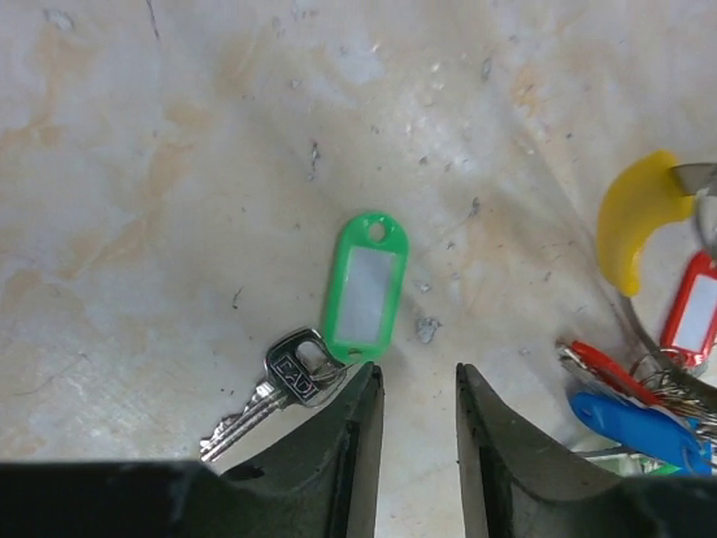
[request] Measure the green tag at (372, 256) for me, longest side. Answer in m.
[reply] It measures roughly 0.049m.
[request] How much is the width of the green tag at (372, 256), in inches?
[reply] Around 0.9in, I'd say.
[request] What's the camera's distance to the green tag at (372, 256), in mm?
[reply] Looks like 161mm.
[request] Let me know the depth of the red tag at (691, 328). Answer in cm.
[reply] Depth: 20.5cm.
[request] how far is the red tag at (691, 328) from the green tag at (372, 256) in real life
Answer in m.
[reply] approx 0.136m
